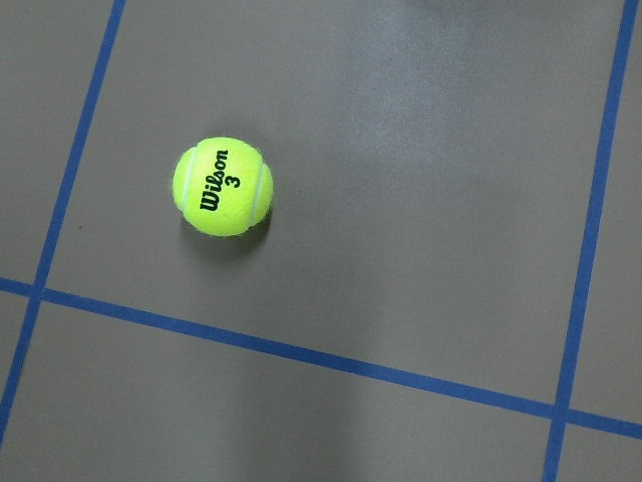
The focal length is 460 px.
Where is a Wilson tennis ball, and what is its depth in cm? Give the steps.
Pixel: (222, 183)
Edges: (173, 186), (272, 186)
Size in the image = 272 − 173 = 99 px
Real size ≈ 6.6 cm
Distance from the camera = focal length × real size ÷ size in the image = 460 × 6.6 ÷ 99 = 30.7 cm
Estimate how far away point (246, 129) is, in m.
0.367
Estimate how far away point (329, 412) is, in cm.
34.0
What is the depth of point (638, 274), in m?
0.334
